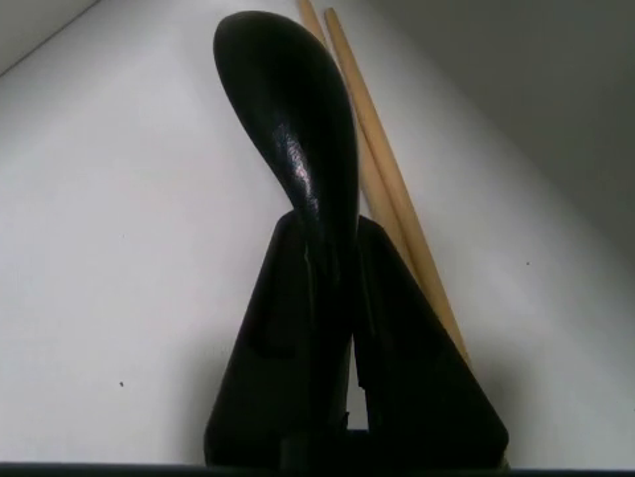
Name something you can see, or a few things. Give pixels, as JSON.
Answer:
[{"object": "black spoon", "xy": [287, 107]}]

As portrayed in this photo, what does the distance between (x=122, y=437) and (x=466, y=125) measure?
0.169 meters

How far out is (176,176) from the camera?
16.2cm

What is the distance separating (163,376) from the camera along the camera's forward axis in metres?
0.149

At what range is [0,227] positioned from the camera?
5.95 inches

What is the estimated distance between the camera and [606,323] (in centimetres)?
16.0

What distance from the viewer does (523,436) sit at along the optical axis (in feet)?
0.493

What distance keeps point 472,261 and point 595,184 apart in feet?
0.185

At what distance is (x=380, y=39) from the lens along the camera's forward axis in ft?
0.575

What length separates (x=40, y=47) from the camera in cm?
15.8

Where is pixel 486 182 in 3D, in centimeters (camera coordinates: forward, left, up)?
(16.7, -6.4, 2.1)

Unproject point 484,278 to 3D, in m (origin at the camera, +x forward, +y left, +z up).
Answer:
(0.162, -0.061, -0.015)

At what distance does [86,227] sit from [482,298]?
0.147 meters

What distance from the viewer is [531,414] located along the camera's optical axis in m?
0.152

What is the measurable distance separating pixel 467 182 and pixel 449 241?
2.4 centimetres
